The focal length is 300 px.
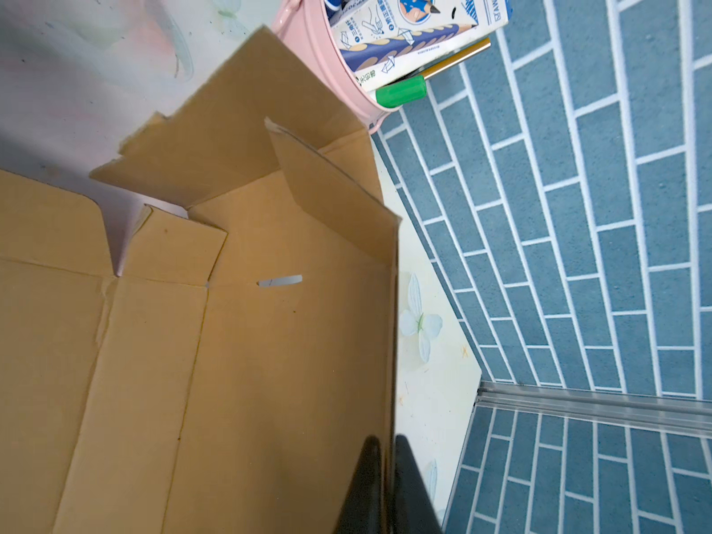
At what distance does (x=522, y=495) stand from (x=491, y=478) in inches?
2.09

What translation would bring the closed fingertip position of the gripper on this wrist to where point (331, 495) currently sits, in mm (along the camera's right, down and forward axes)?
(-17, 35, 32)

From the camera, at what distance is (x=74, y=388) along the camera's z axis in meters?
0.170

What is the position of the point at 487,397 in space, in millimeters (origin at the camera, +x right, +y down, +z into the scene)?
(266, 246, 578)

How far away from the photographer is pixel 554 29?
0.871 ft

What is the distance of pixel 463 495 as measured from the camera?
19.25 inches

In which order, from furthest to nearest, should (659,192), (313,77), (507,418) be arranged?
(507,418) → (659,192) → (313,77)

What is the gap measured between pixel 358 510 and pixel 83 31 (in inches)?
11.40

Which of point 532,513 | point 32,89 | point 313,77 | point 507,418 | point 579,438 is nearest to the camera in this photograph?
point 313,77

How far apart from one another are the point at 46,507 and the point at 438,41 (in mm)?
332

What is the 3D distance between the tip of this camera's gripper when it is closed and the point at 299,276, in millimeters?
91

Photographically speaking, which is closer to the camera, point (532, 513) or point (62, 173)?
point (62, 173)

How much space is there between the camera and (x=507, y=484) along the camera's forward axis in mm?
463

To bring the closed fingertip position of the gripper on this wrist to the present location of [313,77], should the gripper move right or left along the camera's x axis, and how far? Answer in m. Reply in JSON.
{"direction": "left", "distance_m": 0.020}

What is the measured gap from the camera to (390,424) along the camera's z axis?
8.5 centimetres

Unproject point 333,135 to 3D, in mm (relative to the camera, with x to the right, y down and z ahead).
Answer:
(-8, -48, 121)

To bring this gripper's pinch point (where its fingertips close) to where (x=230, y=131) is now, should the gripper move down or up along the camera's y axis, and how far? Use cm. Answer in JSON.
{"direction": "up", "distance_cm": 10.4}

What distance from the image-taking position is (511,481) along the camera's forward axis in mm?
464

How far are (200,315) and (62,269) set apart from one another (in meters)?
0.070

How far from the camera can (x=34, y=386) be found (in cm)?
16.0

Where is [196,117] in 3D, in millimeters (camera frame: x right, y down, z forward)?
(-58, -51, 119)

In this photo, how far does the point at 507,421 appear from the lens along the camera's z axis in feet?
1.779

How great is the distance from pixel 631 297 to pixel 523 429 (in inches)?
11.52

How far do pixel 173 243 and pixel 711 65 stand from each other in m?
0.421

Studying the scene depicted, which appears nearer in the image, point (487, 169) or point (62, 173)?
point (62, 173)

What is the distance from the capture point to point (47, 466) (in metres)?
0.159

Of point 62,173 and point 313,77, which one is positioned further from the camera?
point 62,173
